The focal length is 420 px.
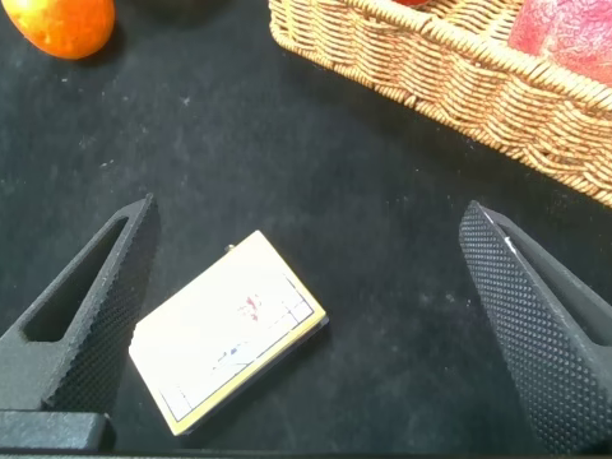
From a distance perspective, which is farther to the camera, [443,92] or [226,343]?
[443,92]

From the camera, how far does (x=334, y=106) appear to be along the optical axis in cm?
27.8

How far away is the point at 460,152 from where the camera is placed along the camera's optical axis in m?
0.252

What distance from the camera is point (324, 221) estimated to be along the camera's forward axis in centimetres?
24.8

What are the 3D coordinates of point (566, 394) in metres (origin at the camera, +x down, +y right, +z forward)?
(0.033, 0.052, 0.085)

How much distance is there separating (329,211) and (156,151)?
133 mm

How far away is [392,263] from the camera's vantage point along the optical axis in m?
0.233

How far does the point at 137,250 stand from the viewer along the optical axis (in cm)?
10.3

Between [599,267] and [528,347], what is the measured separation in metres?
0.154

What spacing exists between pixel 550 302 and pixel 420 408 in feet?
0.438

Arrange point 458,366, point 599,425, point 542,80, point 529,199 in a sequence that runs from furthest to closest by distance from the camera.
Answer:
point 529,199 → point 458,366 → point 542,80 → point 599,425

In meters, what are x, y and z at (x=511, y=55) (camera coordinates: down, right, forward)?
(-0.078, 0.092, 0.192)

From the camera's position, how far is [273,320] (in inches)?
8.41

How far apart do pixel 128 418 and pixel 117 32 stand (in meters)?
0.301

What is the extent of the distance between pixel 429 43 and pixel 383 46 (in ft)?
0.094

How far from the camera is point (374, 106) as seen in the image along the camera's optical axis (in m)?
0.273

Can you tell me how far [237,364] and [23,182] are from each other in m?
0.221

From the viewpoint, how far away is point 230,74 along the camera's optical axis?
0.302m

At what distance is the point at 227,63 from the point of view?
306 millimetres

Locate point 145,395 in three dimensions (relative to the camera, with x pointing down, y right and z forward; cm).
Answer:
(9.4, -9.0, 22.5)

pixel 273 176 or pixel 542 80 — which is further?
pixel 273 176

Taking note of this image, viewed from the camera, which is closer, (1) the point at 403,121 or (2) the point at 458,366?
(2) the point at 458,366

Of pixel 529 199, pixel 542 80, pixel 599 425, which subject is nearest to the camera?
pixel 599 425
